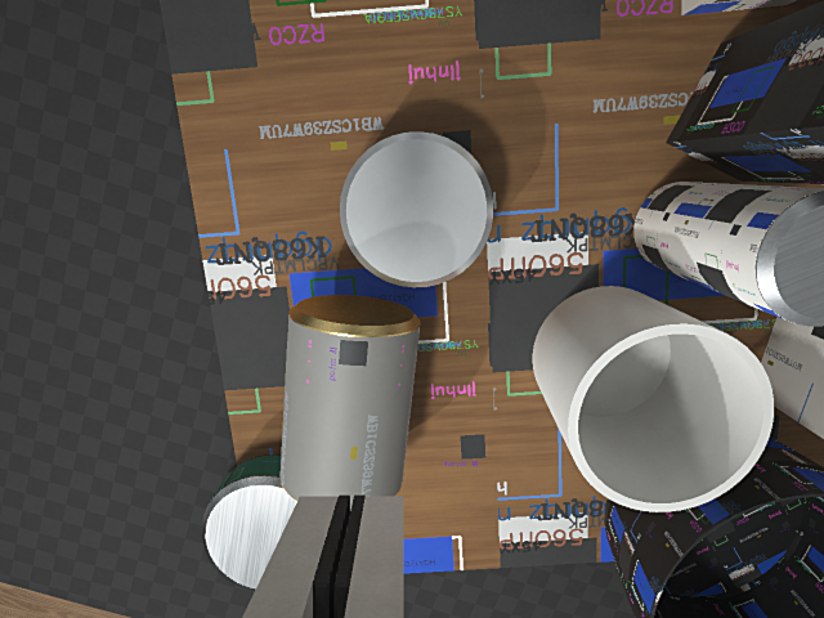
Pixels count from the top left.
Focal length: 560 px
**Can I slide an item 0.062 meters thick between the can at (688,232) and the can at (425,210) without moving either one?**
yes

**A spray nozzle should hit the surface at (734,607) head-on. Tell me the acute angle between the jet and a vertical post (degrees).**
84°

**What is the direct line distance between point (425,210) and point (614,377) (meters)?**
0.168 meters

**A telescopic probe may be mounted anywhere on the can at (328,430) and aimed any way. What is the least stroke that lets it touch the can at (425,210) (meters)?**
0.014 meters

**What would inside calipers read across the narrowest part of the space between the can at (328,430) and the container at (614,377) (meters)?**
0.074 meters

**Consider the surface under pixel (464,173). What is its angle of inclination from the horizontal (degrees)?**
0°

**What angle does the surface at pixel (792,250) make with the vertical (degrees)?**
90°

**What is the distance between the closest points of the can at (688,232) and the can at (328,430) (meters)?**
0.136 meters

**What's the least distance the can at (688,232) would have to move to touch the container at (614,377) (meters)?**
0.016 meters

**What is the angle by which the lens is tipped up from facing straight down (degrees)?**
14°

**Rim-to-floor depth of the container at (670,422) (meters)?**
0.094 meters

